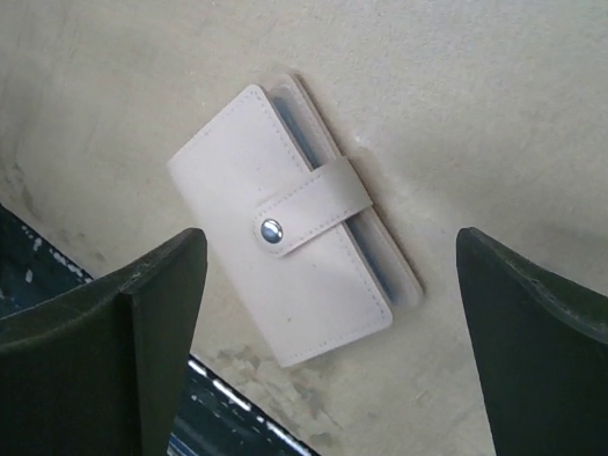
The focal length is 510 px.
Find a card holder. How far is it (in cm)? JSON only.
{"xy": [270, 186], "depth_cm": 20.2}
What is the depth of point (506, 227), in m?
0.173
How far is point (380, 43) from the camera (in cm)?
18.0
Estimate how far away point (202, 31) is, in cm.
22.0
